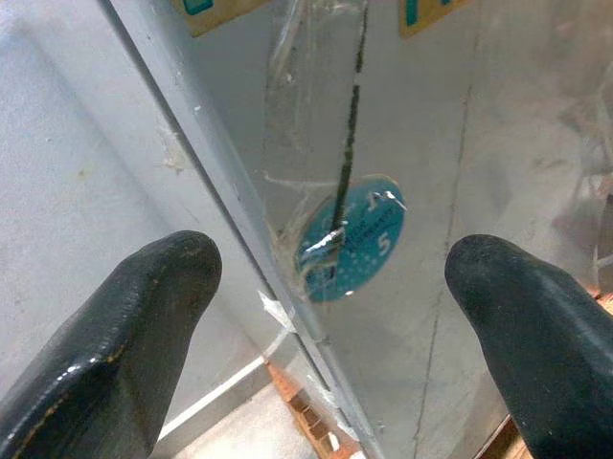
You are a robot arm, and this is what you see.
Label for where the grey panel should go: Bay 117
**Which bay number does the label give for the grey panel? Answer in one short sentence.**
The grey panel should go to bay 117.

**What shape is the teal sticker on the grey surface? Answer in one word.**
Round

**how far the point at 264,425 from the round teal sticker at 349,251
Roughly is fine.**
Roughly 82 centimeters in a straight line.

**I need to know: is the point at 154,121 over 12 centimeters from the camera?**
yes

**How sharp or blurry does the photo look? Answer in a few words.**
Slightly soft and grainy

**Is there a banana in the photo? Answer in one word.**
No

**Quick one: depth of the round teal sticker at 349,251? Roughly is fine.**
The round teal sticker at 349,251 sits about 20 centimeters away.

